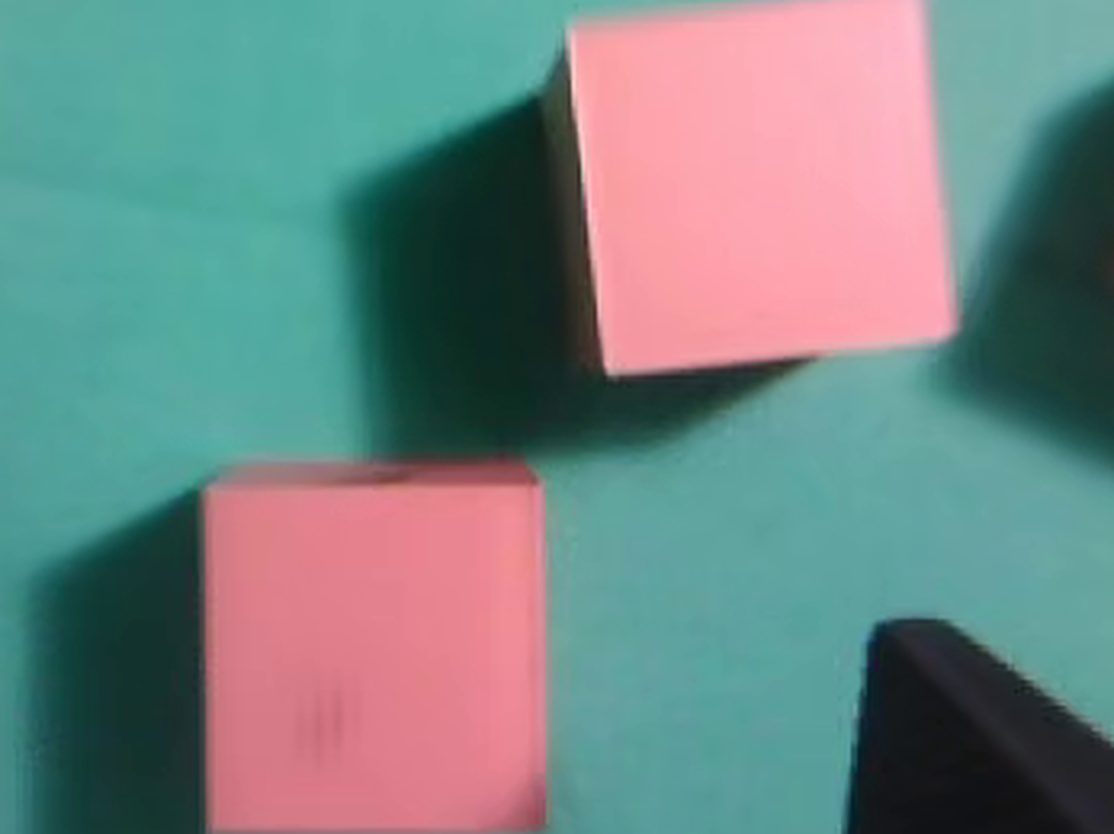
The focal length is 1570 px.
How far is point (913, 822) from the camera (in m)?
0.093
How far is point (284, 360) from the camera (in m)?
0.166
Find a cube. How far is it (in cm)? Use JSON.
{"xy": [367, 591], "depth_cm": 13.5}
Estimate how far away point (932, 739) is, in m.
0.096
